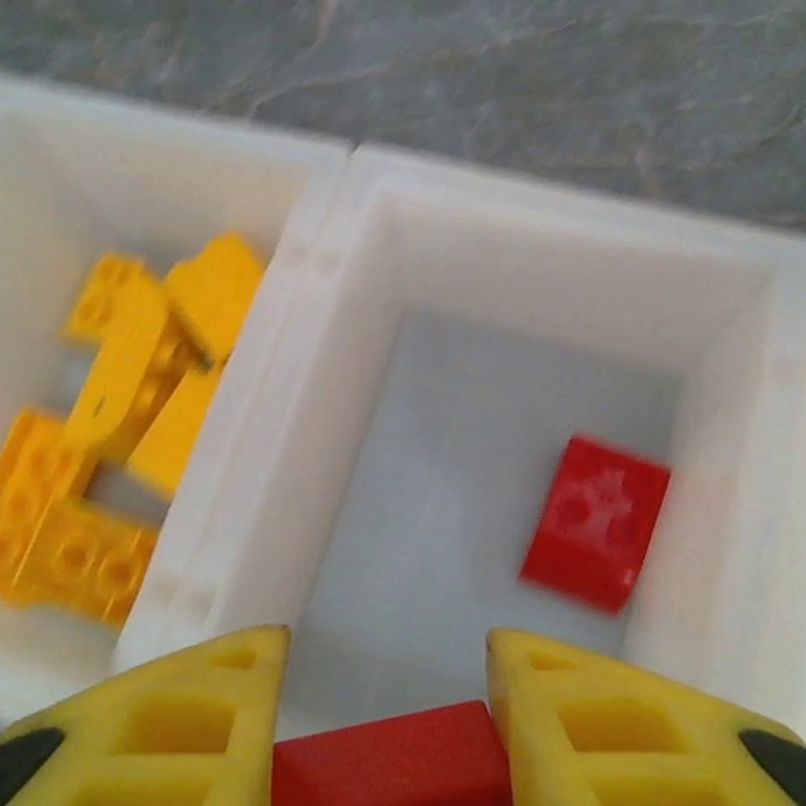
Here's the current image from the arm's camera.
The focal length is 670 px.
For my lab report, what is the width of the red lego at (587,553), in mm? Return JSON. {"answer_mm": 32}
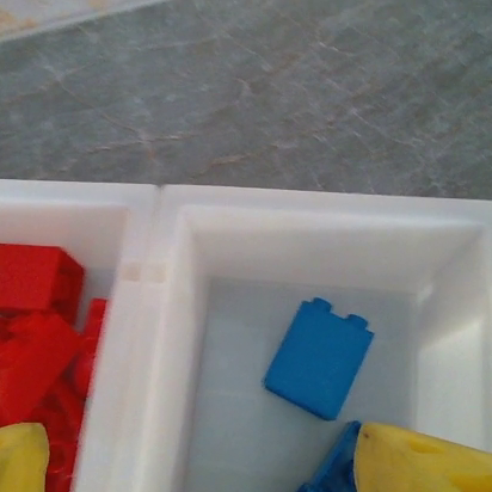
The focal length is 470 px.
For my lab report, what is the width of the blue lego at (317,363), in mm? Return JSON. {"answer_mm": 31}
